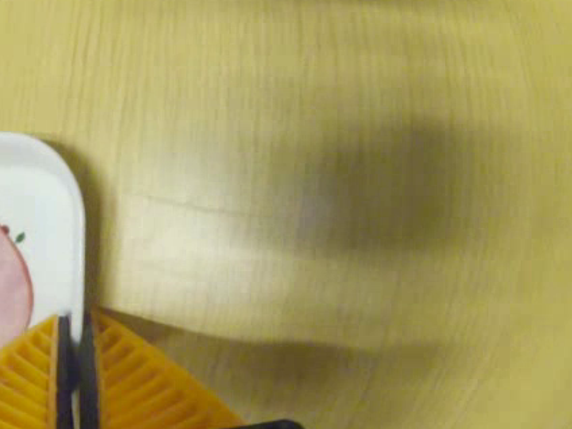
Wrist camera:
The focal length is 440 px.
### Is the camera more than 0.093 m away from the surface at x=258, y=285?
a: Yes b: No
a

### Give the depth of the tabletop at x=274, y=61 relative to the camera.
a: 0.07 m b: 0.14 m
b

### Give me the depth of the surface at x=208, y=317.
a: 0.04 m b: 0.08 m c: 0.14 m d: 0.02 m
c

### Depth estimate for the surface at x=18, y=51, please.
a: 0.07 m b: 0.13 m c: 0.24 m d: 0.44 m
b

### What distance separates the surface at x=364, y=184 from the camera?
a: 0.15 m b: 0.10 m c: 0.07 m
a

### The surface at x=319, y=428 closer than 0.06 m to the lens?
a: Yes b: No
b

### In this picture, how far from the camera is the surface at x=327, y=4?
a: 0.10 m b: 0.14 m
b

### Distance of the surface at x=412, y=111 from the lens?
a: 0.25 m b: 0.15 m
b

